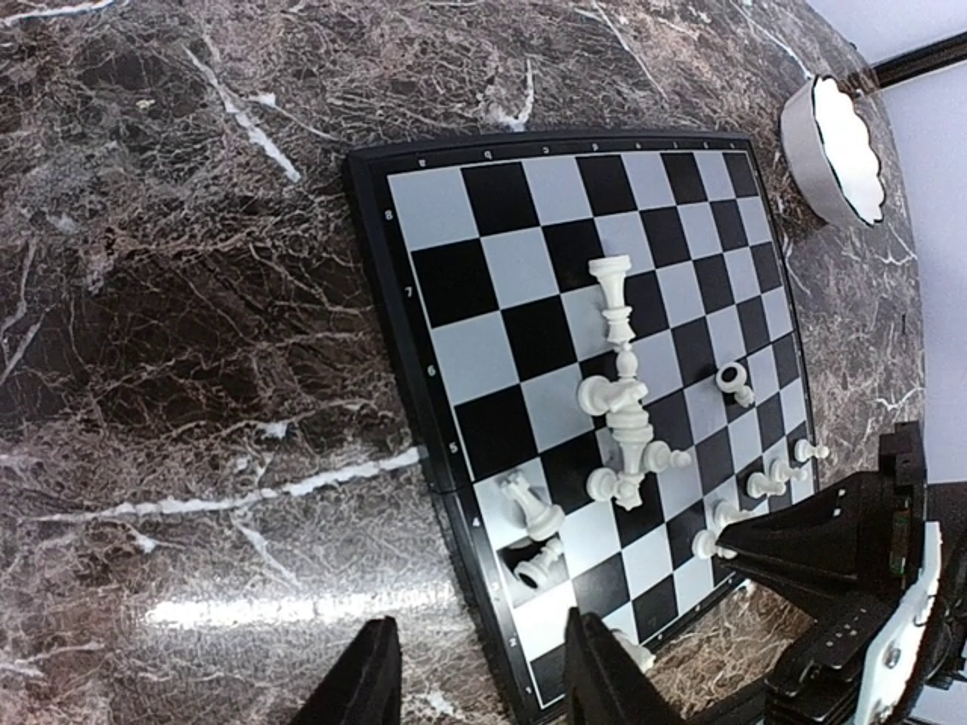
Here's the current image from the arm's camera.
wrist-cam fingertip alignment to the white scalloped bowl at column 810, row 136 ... Right: 259 mm, then up: 120 mm.
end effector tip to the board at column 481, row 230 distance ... 163 mm.
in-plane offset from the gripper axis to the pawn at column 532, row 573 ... Right: 23 mm, then down: 74 mm.
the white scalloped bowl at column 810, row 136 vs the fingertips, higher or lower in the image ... Higher.
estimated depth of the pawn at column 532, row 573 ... 202 mm.
